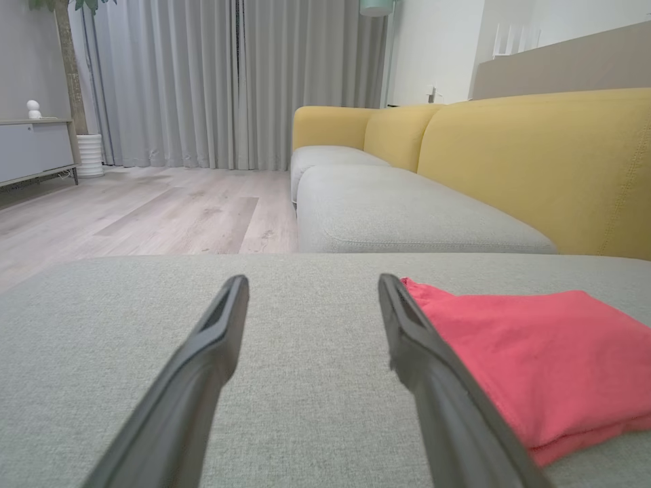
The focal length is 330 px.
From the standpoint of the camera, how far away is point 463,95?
6.198 ft

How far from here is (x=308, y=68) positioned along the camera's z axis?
3.389 meters

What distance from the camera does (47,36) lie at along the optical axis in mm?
2537

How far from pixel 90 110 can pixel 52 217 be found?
204.4cm

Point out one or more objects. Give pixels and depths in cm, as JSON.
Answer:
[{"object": "garment", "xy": [555, 353], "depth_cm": 23.7}]

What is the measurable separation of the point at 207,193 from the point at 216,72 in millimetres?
1588

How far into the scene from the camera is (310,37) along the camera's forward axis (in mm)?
3301

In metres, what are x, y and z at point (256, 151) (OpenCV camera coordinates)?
(-0.744, -0.996, 3.593)

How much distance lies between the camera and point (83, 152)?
267.2 centimetres

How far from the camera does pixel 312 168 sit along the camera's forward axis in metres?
1.583

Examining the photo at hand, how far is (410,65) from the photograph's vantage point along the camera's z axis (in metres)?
2.702

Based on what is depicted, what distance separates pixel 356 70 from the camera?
3.445 m

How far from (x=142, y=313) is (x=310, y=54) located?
11.842 ft

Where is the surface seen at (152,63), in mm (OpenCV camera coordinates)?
(-1695, -1780, 3213)

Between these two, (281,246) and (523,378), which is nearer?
(523,378)

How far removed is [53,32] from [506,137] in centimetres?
349.9

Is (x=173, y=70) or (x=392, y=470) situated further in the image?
(x=173, y=70)

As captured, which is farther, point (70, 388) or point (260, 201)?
point (260, 201)
